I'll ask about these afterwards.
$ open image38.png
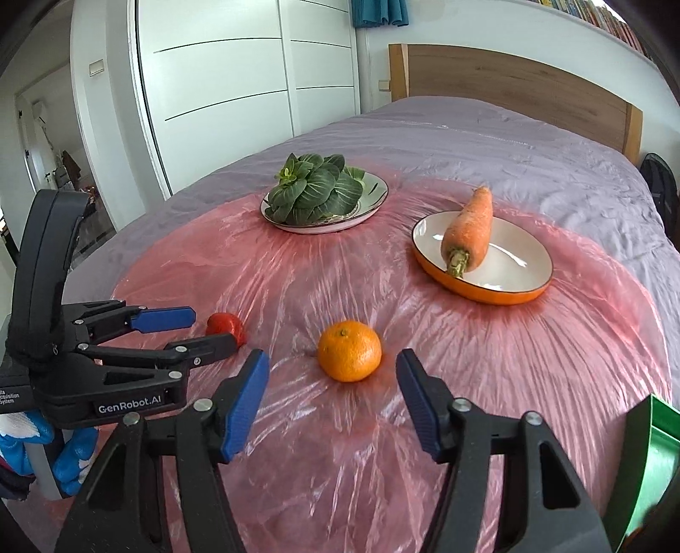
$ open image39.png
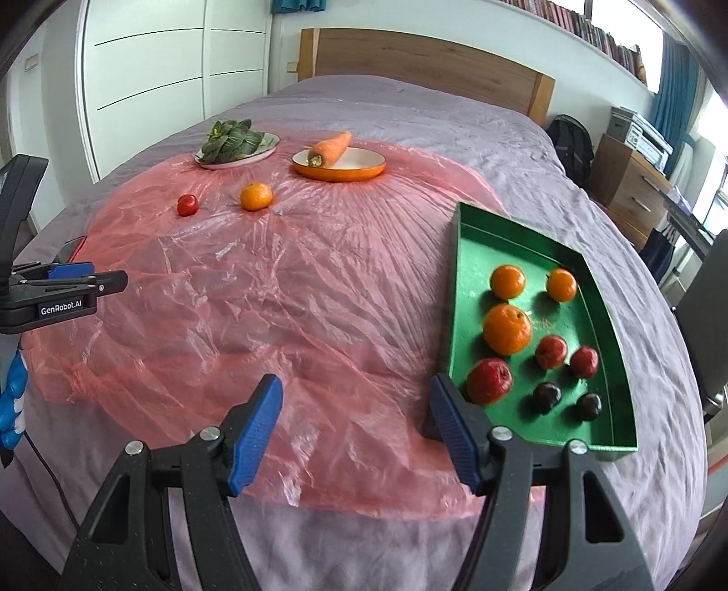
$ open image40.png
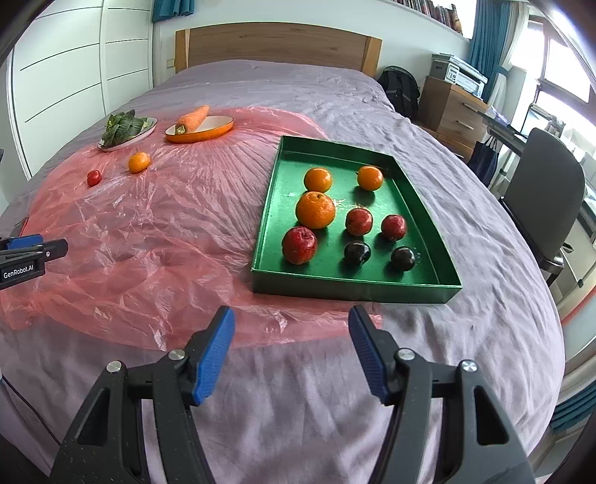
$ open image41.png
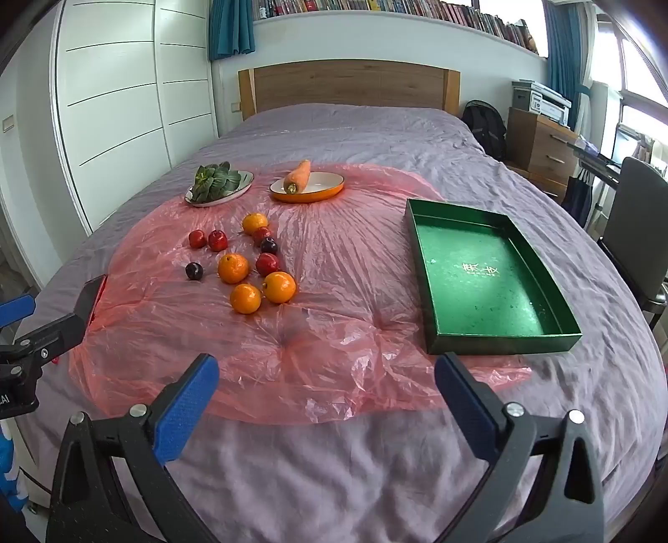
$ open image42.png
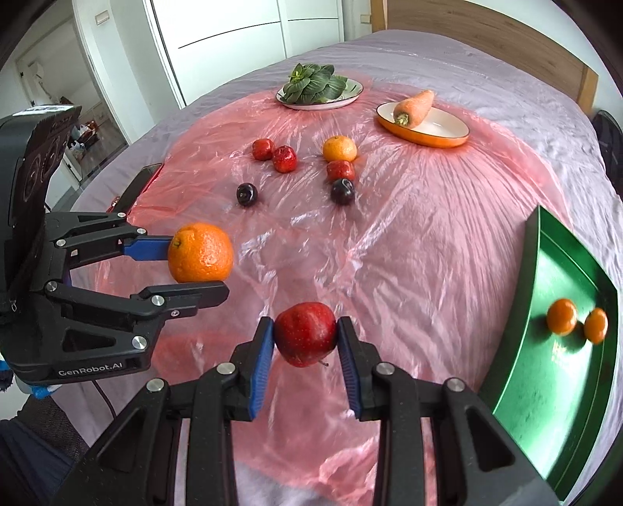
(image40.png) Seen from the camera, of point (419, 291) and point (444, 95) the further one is point (444, 95).
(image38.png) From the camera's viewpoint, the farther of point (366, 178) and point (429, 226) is point (366, 178).
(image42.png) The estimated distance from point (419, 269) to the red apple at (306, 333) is 5.3 in.
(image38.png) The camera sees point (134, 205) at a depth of 44.7 in.
